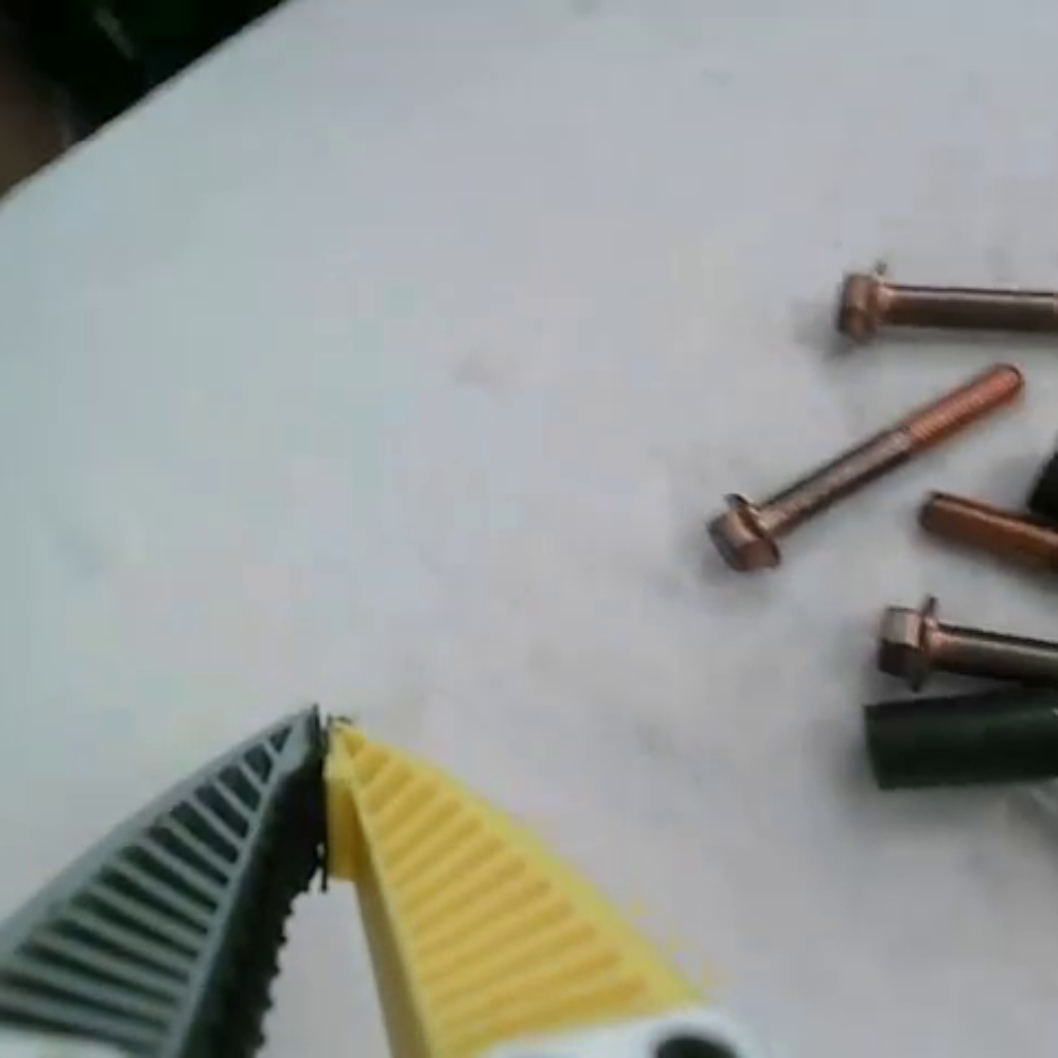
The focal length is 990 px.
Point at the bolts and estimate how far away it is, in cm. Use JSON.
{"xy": [867, 466], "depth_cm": 22.3}
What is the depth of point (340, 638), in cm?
27.8
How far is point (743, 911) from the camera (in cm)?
21.0
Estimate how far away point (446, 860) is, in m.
0.098
